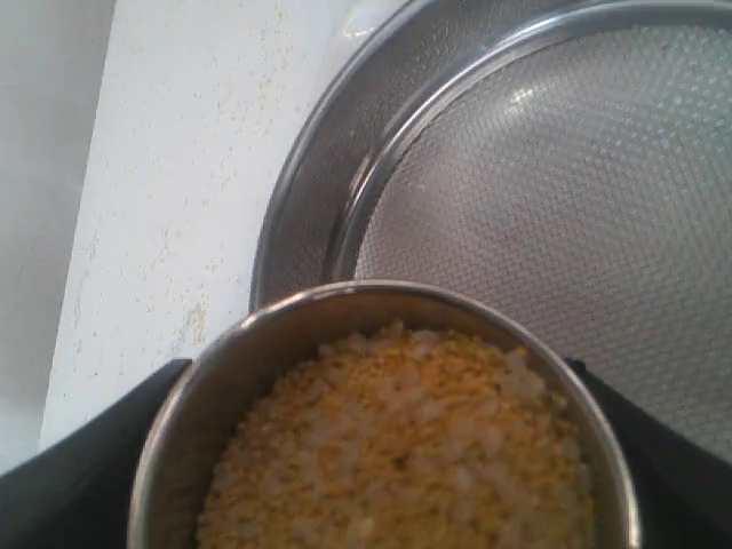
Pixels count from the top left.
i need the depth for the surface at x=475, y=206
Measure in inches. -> 8.6 in
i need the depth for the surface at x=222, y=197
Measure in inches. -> 13.3 in
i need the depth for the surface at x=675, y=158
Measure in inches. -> 6.9 in
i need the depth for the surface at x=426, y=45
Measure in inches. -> 8.2 in
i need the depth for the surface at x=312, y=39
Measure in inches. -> 12.2 in
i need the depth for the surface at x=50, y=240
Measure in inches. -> 19.5 in
